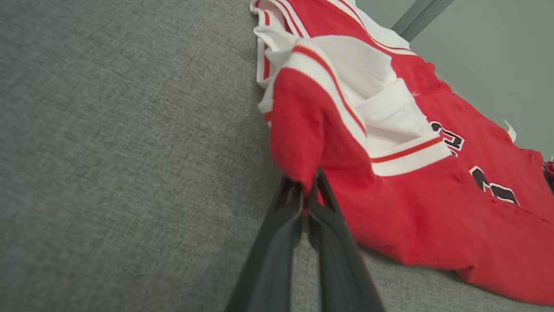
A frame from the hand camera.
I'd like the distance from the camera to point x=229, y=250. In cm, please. 10.3 centimeters
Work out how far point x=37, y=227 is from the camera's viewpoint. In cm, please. 8.1 centimeters
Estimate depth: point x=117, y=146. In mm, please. 101 millimeters
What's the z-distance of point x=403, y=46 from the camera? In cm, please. 27.5 centimeters
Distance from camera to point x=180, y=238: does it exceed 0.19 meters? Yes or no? No
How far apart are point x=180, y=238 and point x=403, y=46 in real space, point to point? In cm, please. 29.4 centimeters
